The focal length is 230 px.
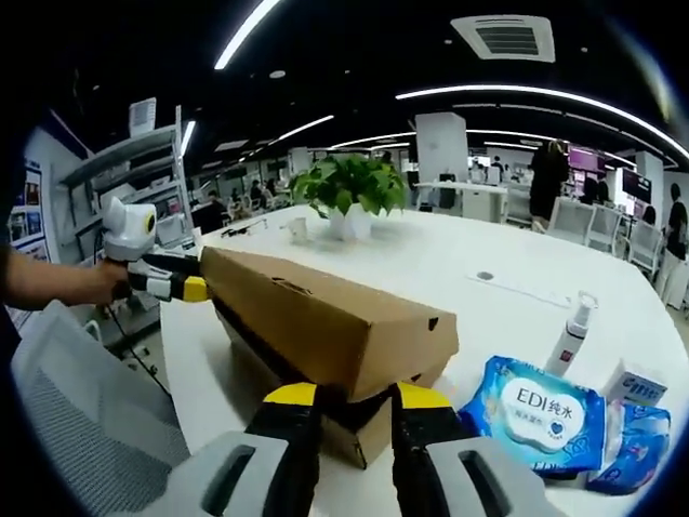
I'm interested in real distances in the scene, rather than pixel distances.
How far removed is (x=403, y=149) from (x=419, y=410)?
6384 mm

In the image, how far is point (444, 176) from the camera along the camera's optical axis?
187.42 inches

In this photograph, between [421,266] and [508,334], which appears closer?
[508,334]

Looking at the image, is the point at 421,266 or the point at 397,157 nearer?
the point at 421,266

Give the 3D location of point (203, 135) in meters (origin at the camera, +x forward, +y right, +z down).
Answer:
(3.995, -3.248, -2.894)

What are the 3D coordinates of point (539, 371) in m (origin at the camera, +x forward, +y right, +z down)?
(0.158, 0.212, 0.119)

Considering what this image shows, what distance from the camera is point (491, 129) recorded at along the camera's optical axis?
4.483m

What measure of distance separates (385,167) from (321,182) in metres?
0.208

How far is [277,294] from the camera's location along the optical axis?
13.6 centimetres

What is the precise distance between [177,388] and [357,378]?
32.3 cm

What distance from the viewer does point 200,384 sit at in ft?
0.797

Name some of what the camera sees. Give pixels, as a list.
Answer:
- spray bottle (572, 329)
- grey chair (64, 410)
- small white box (639, 383)
- blue pack (632, 432)

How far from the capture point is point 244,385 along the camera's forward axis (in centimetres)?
24.7

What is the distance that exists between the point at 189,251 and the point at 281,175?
592.1cm

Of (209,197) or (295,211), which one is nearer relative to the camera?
(295,211)

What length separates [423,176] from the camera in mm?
5273

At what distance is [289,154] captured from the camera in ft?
19.619

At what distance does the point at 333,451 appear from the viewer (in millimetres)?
159
